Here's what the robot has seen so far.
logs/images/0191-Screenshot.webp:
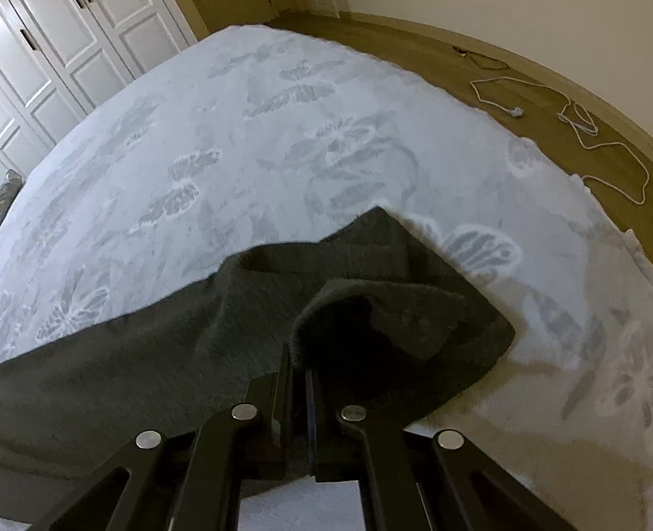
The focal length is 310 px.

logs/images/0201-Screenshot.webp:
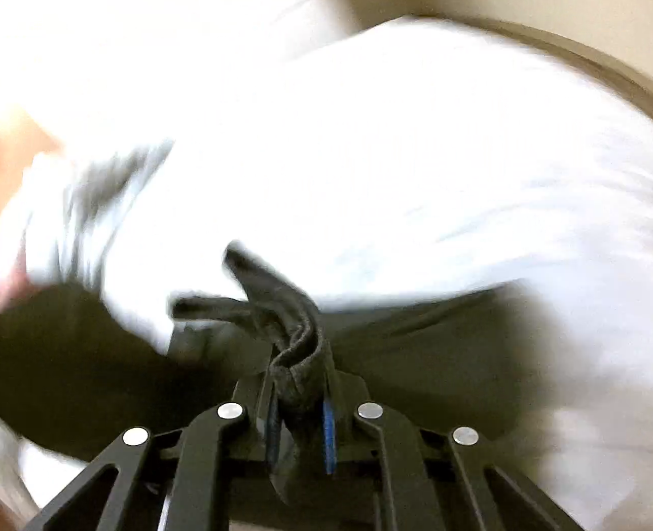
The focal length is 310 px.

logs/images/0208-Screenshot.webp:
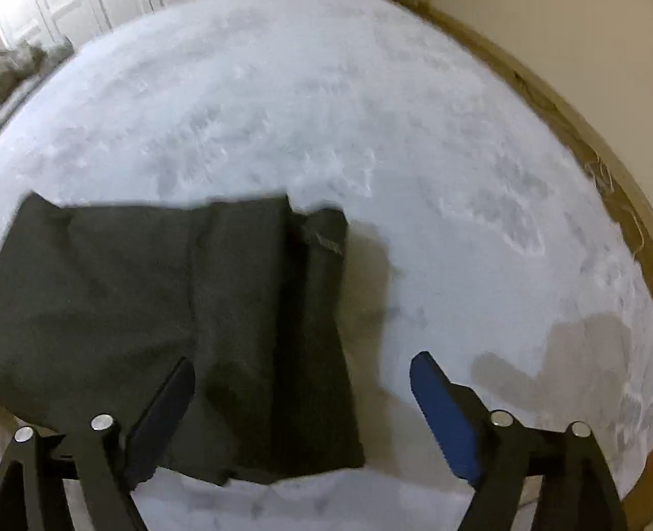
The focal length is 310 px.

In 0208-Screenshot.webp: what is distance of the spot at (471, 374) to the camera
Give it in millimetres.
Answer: 166 mm
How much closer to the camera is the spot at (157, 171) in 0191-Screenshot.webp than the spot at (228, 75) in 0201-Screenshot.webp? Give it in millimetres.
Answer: 1564 mm
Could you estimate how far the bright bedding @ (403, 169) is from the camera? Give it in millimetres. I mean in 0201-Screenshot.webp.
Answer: 350 mm
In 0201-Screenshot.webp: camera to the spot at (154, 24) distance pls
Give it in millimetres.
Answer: 1467 mm
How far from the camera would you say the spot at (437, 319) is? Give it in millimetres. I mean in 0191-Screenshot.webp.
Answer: 118 mm
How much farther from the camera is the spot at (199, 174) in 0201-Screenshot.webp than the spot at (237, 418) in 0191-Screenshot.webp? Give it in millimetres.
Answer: 702 mm
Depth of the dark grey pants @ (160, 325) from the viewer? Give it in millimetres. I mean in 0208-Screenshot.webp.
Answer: 156 mm
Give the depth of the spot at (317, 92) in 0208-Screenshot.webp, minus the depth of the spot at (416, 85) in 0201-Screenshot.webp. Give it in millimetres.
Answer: -163 mm
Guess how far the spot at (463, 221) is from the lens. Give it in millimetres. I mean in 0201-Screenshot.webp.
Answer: 261 mm
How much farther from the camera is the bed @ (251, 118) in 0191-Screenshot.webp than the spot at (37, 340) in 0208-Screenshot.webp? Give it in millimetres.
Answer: 184 mm
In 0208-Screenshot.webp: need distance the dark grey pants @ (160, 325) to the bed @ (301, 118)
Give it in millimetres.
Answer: 246 mm
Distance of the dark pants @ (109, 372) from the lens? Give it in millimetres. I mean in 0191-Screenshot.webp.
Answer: 165 mm
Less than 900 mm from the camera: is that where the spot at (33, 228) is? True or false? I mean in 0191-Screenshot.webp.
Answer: true
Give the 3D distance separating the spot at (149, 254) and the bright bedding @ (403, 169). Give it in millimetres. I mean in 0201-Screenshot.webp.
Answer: 552 mm
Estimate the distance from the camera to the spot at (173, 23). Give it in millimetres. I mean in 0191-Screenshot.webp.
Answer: 1334 mm
